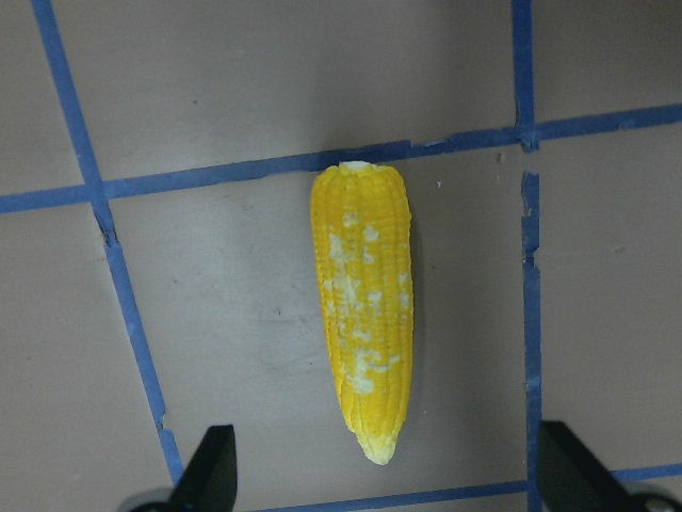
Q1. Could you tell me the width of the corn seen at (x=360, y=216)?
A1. Approximately 47 mm.

